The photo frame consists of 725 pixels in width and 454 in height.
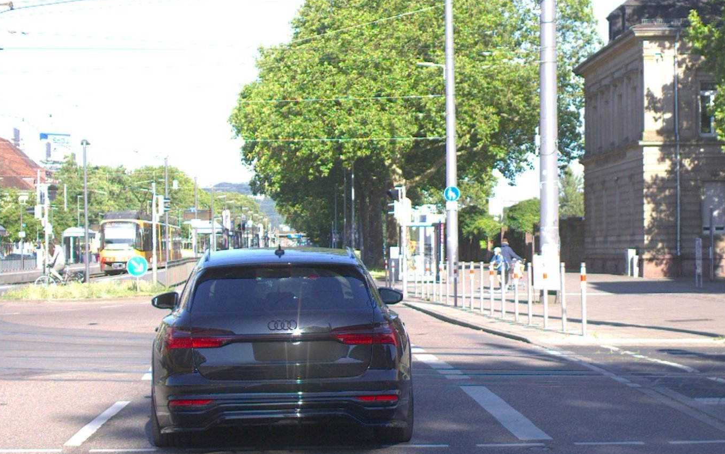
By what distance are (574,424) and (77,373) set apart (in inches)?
314

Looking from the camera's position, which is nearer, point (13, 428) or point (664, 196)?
point (13, 428)

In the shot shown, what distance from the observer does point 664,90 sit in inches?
2876

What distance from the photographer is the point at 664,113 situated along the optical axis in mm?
72969

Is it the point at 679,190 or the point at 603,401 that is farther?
the point at 679,190

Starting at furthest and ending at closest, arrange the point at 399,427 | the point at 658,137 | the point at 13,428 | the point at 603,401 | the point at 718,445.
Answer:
the point at 658,137 > the point at 603,401 > the point at 13,428 > the point at 718,445 > the point at 399,427

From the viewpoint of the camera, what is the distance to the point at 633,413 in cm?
1542

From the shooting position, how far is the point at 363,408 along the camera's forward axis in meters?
12.1

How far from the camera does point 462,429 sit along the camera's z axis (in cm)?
1425

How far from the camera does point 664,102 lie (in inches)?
2873

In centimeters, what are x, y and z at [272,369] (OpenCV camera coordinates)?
(-59, 93, 1206)

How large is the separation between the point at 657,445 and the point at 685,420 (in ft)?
5.82

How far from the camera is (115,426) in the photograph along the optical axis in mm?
14890

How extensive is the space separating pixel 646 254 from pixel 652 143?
442 cm

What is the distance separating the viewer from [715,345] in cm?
2497

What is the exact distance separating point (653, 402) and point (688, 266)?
57.3 metres

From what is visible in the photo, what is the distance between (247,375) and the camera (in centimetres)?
1206

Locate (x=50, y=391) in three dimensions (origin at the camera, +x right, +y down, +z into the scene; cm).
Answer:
(-308, 161, 1808)

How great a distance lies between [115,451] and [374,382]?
85.5 inches

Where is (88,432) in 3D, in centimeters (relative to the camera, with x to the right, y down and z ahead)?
(-215, 160, 1439)

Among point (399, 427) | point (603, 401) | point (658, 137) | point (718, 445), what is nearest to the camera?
point (399, 427)

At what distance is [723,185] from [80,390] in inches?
2275

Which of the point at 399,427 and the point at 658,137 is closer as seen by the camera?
the point at 399,427
